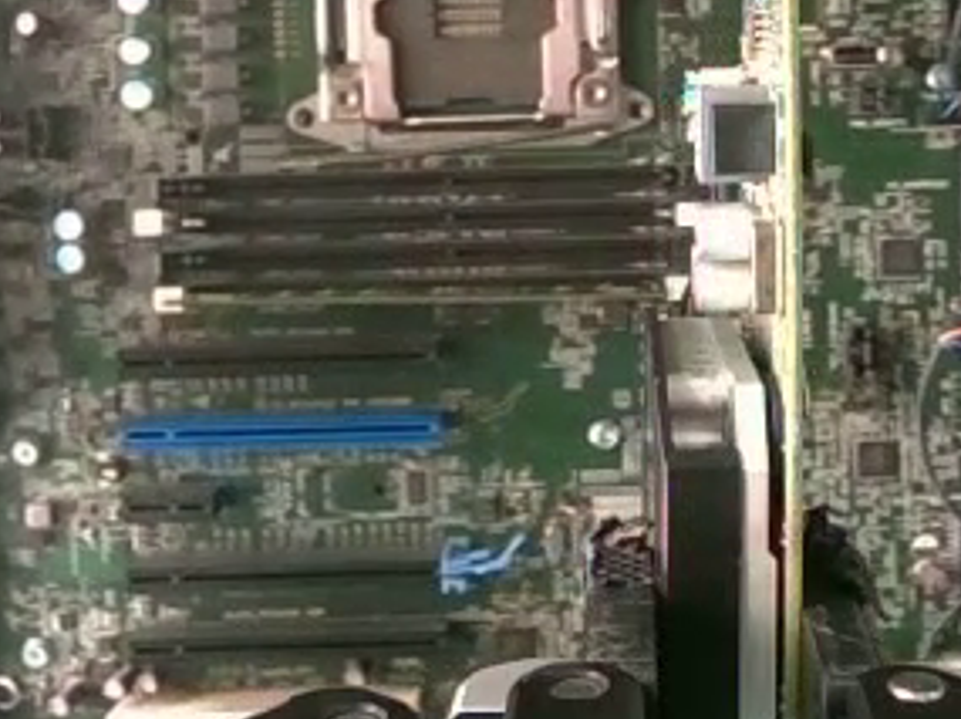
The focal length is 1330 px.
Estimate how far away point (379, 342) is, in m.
0.375
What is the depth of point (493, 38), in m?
0.375
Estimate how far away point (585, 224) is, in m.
0.377
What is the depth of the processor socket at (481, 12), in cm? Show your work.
Real size ≈ 8.2 cm
Opposite edges: (323, 15), (616, 10)
Size in the image = √((616 − 323)² + (15 − 10)²) = 293 px
Depth = focal length × real size / size in the image = 1330 × 8.2 / 293 = 37.2 cm
